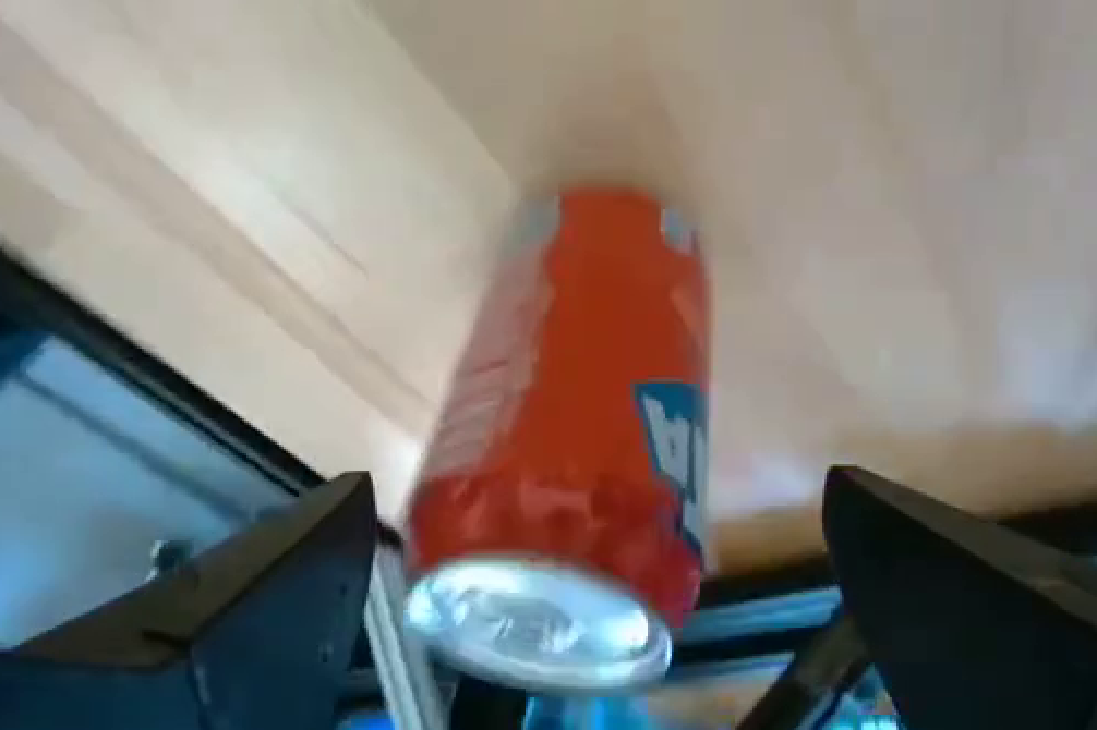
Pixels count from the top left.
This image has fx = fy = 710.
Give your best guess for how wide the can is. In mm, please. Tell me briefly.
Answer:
Around 51 millimetres, I'd say.
